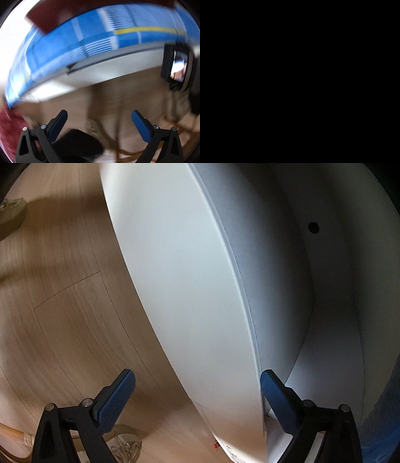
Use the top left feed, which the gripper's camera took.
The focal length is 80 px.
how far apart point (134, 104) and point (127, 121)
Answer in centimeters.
11.6 centimeters

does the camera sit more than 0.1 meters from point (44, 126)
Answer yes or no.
No

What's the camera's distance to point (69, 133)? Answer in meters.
0.223 meters

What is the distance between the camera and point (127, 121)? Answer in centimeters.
41.1 centimeters

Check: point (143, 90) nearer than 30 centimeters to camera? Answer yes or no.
No

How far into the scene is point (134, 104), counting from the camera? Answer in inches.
16.7 inches

